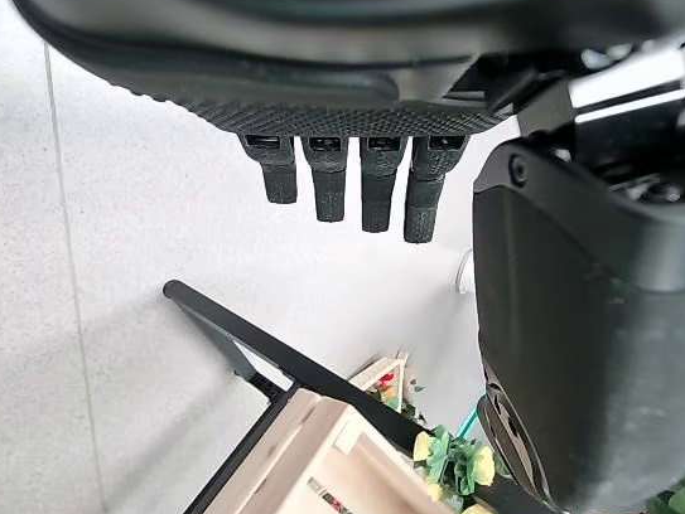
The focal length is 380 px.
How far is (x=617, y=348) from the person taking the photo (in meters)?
0.053

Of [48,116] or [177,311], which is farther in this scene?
[177,311]

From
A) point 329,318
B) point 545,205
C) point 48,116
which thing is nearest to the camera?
point 545,205

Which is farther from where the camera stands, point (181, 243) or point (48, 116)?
point (181, 243)

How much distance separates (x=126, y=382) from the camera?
0.622 m

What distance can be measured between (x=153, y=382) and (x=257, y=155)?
2.171 ft

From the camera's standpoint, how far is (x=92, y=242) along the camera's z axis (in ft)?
1.701

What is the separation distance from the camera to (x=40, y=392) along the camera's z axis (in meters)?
0.520

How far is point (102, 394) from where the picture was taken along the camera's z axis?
0.594m

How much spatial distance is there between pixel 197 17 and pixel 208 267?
26.67 inches

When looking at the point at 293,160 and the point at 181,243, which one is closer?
the point at 293,160

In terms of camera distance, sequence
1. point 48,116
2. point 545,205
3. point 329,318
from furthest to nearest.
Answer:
point 329,318 > point 48,116 > point 545,205

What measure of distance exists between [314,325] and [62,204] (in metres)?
0.663

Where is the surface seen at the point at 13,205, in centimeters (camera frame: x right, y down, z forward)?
(-37.5, -5.8, 43.8)

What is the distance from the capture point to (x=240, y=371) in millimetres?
777

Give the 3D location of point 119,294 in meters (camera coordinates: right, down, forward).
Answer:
(-0.330, 0.055, 0.569)

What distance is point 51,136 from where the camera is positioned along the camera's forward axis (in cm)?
44.7

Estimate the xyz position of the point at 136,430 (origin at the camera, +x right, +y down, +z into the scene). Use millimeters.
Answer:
(-354, 299, 662)

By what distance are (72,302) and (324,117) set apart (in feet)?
1.900

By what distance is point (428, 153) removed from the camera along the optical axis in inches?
4.46

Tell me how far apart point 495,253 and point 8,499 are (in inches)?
29.20

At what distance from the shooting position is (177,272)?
0.638 meters
